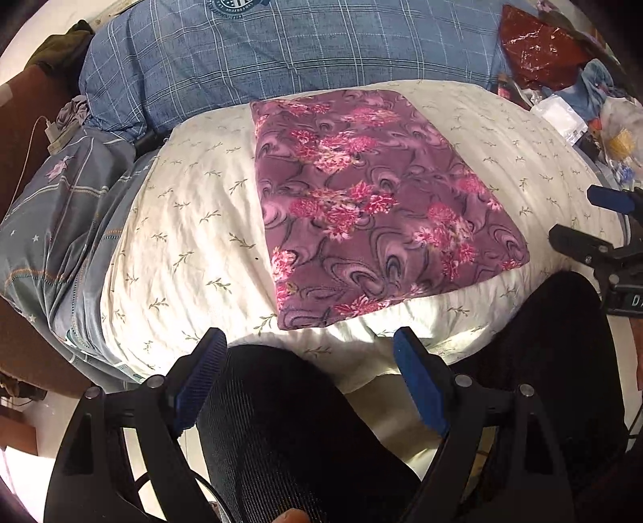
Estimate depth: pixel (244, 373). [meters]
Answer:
About 0.180 m
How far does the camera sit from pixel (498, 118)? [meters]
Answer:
About 0.306 m
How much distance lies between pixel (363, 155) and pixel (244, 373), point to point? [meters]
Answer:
About 0.206 m
